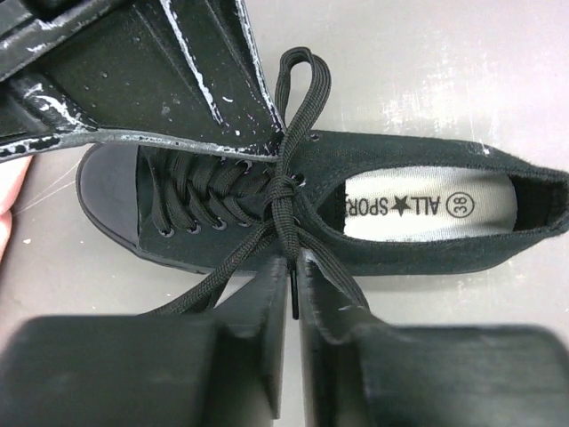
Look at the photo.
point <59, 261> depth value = 25.7 centimeters
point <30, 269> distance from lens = 26.4 centimeters
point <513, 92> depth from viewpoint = 18.7 centimeters
